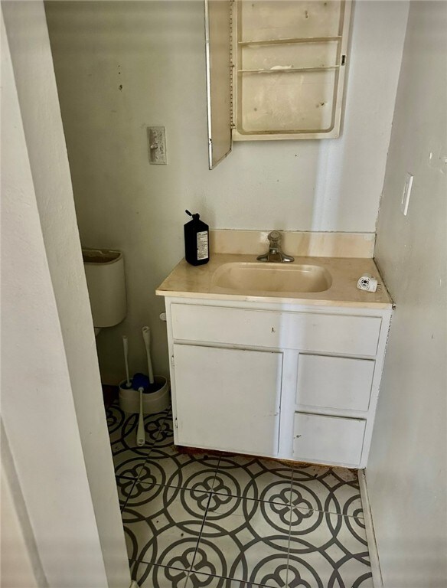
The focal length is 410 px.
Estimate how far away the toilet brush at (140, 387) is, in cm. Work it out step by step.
Opposite edges: (139, 374), (139, 446)
Physical span parallel to the image plane ≈ 34.6 cm
Span in the image = 446 - 374 = 72 px
Depth = focal length × physical span / span in the image = 410 × 34.6 / 72 = 197.0 cm
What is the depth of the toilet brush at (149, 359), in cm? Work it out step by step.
Opposite edges: (145, 326), (151, 385)
Physical span parallel to the image plane ≈ 29.1 cm
Span in the image = √((151 - 145)² + (385 - 326)²) = 59 px
Depth = focal length × physical span / span in the image = 410 × 29.1 / 59 = 202.2 cm
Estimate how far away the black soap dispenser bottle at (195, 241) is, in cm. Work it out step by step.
Opposite edges: (195, 213), (197, 265)
Physical span parallel to the image plane ≈ 21.4 cm
Span in the image = √((197 - 195)² + (265 - 213)²) = 52 px
Depth = focal length × physical span / span in the image = 410 × 21.4 / 52 = 168.7 cm
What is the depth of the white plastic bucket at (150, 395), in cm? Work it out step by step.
Opposite edges: (118, 395), (170, 395)
Physical span parallel to the image plane ≈ 25.2 cm
Span in the image = 170 - 118 = 52 px
Depth = focal length × physical span / span in the image = 410 × 25.2 / 52 = 198.7 cm
